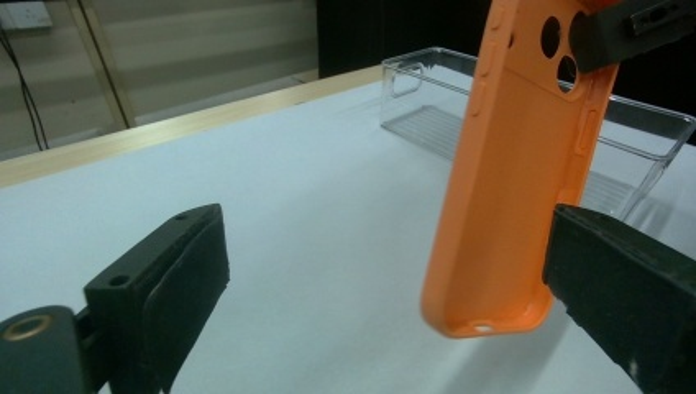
Prompt: Of the two, point [238, 74] and point [53, 243], which one is farther back?
Response: Point [238, 74].

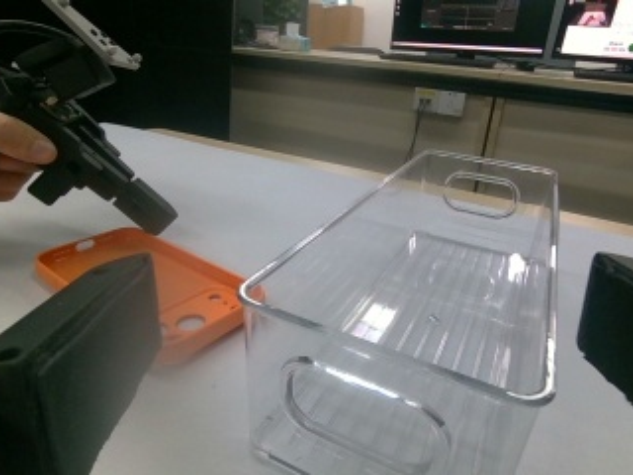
Prompt: Of the two, point [471, 394] and point [566, 165], which one is farther back?
Response: Point [566, 165].

